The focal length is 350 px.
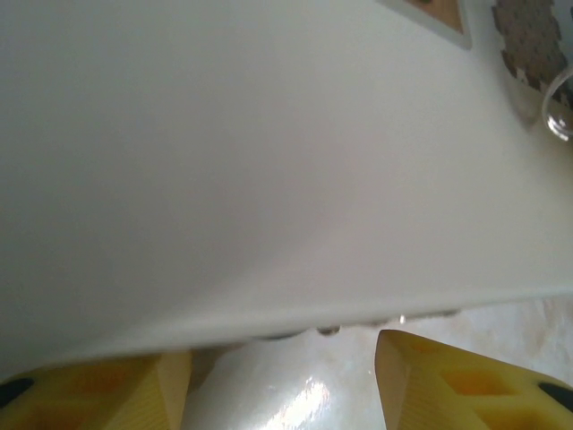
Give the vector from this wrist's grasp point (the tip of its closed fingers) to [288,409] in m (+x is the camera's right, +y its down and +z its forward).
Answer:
(0.002, 0.032, 0.028)

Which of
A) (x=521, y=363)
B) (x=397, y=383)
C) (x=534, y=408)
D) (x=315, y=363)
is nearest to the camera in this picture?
(x=534, y=408)

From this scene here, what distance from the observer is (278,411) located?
119 millimetres

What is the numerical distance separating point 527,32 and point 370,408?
0.134 m

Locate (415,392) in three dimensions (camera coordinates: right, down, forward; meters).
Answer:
(0.027, 0.034, 0.069)

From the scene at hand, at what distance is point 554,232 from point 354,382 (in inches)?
3.77

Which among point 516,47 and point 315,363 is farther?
point 315,363

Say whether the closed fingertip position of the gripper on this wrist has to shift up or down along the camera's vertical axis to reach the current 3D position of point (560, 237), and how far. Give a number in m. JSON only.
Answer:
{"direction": "up", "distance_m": 0.030}

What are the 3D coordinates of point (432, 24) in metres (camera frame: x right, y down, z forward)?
(0.027, -0.034, 0.062)

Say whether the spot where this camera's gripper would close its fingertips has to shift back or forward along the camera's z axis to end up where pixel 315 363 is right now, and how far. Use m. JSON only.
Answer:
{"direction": "forward", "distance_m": 0.037}

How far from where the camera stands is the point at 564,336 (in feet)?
0.771

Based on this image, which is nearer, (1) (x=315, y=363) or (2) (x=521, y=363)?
(1) (x=315, y=363)

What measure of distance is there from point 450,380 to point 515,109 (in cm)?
5.6

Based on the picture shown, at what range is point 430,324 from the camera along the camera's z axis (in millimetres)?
169

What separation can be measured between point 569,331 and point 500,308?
0.084 m

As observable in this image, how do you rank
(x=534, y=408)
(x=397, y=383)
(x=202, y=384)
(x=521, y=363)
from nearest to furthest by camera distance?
(x=534, y=408)
(x=397, y=383)
(x=202, y=384)
(x=521, y=363)

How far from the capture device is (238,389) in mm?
114

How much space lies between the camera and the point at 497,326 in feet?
0.648

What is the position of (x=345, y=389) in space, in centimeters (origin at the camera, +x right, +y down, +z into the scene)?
(2.5, 6.6, 13.5)

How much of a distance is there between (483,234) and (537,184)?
2.5cm

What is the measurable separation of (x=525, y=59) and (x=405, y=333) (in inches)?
2.72

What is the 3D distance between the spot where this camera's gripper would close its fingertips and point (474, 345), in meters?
0.138

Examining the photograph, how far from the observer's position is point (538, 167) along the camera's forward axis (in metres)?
0.071

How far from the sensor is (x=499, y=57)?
71mm

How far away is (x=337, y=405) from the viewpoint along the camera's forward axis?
0.132m

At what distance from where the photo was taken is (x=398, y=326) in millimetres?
158
